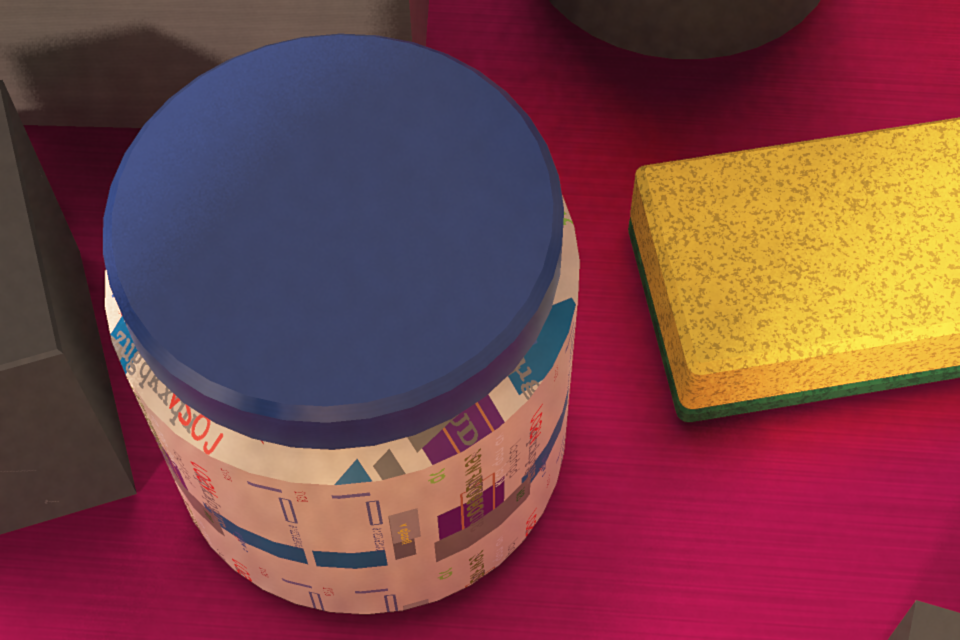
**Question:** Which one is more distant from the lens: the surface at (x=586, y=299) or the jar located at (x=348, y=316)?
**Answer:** The surface at (x=586, y=299)

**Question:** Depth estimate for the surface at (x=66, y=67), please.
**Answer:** Approx. 38.2 cm

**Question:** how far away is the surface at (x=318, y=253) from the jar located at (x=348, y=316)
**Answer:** Approx. 1.4 cm

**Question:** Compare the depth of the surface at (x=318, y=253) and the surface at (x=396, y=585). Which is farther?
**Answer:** The surface at (x=396, y=585)

